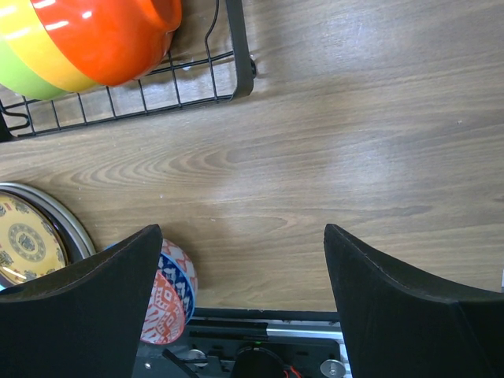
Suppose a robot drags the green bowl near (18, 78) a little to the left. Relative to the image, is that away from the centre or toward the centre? Away from the centre.
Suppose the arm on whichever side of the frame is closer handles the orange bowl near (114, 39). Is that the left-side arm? Yes.
